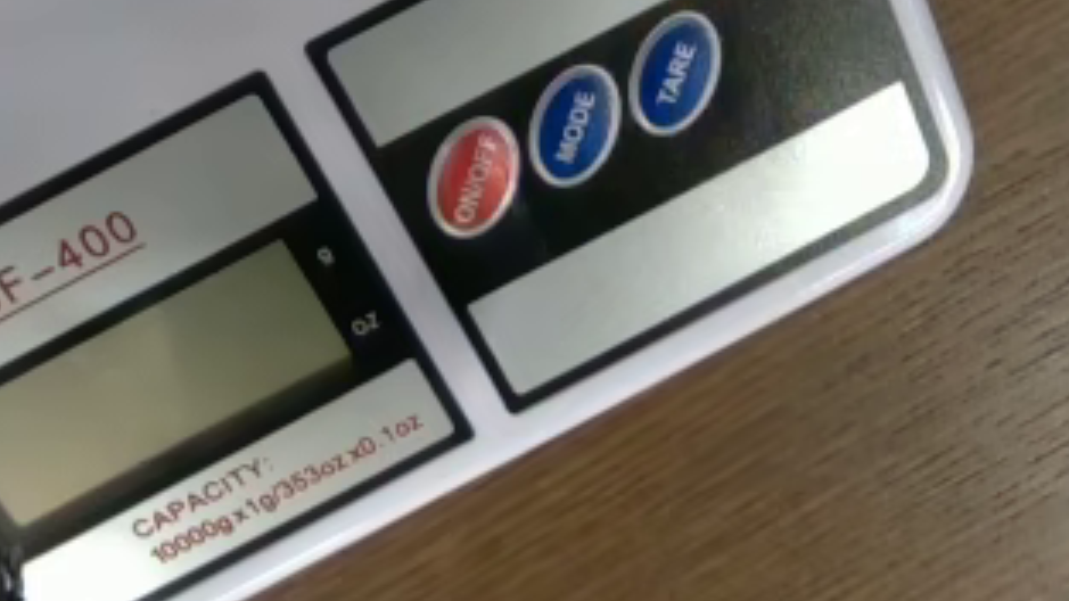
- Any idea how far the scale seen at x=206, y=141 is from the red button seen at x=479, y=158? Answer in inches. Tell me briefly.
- It comes to 1.3 in.
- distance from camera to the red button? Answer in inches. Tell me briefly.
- Looks like 5.5 in.
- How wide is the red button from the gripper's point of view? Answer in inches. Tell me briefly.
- Looks like 0.4 in.
